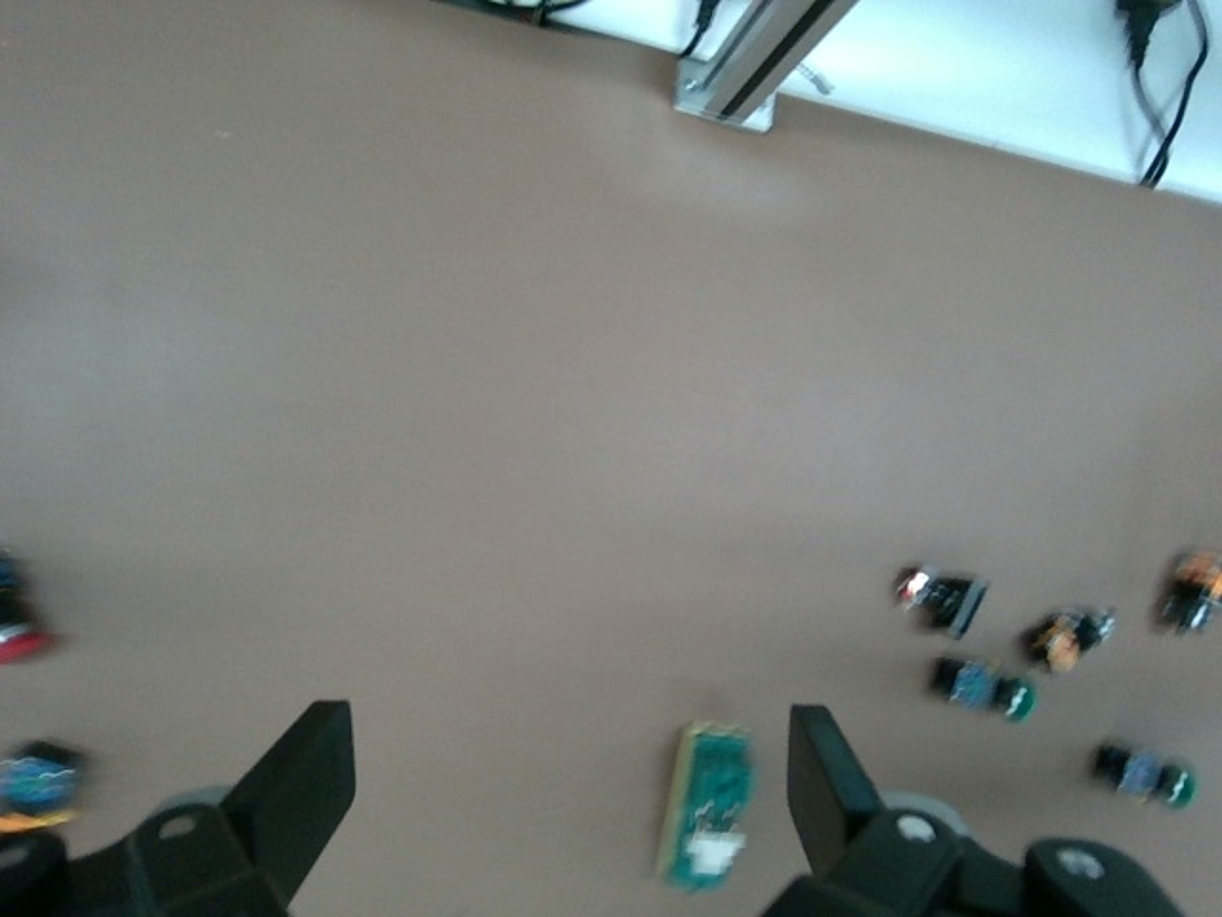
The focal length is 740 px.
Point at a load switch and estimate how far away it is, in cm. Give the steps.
Pixel: (709, 805)
Edge pixels: (668, 800), (739, 813)
Size in pixels = sqrt((739 - 668)^2 + (813 - 800)^2) = 72 px
Physical size ≈ 5.7 cm
Depth = focal length * physical size / size in pixels = 740 * 5.7 / 72 = 58.6 cm
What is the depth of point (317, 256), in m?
0.525
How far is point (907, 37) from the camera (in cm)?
63.2
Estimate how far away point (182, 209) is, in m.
0.504
